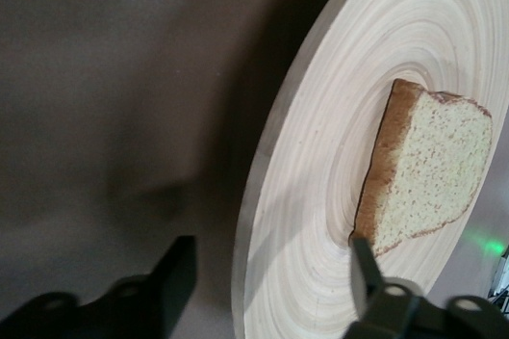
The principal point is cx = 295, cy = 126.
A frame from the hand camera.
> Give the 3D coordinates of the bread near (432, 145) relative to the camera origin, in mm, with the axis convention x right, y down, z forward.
[95, 14, 259]
